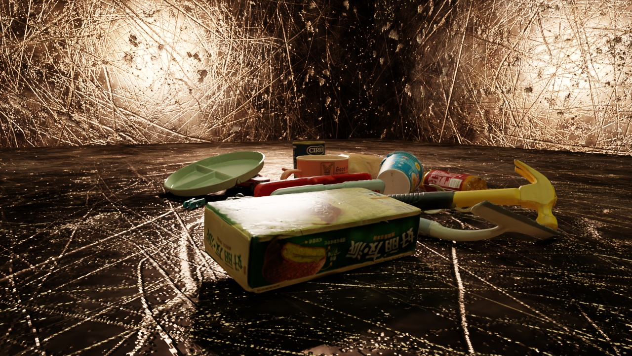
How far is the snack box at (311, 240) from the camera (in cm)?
53.3
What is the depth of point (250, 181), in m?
1.028
